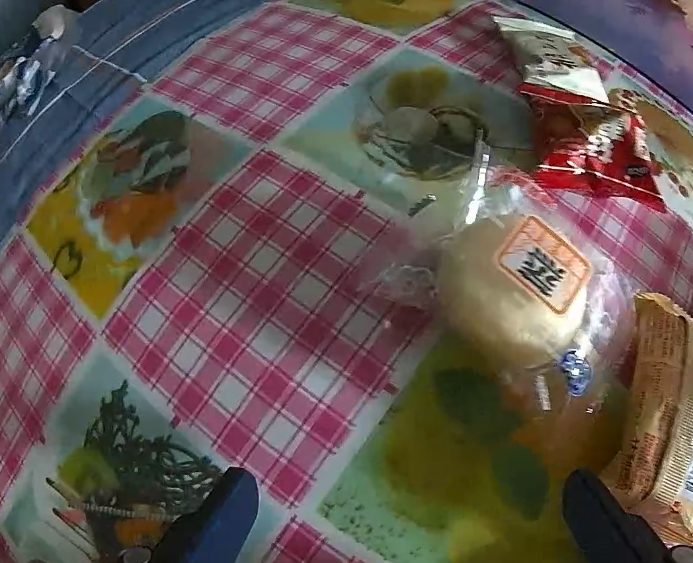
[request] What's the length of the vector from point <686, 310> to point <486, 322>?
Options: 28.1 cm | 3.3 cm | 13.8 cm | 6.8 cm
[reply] 13.8 cm
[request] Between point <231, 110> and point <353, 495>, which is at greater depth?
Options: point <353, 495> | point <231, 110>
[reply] point <231, 110>
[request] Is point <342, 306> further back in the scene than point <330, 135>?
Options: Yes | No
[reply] No
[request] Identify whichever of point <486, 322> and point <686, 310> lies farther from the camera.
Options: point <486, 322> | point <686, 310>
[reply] point <686, 310>
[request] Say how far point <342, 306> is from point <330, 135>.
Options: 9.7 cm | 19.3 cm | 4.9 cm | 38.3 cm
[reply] 9.7 cm
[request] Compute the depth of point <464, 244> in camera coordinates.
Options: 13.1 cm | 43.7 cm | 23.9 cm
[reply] 13.1 cm
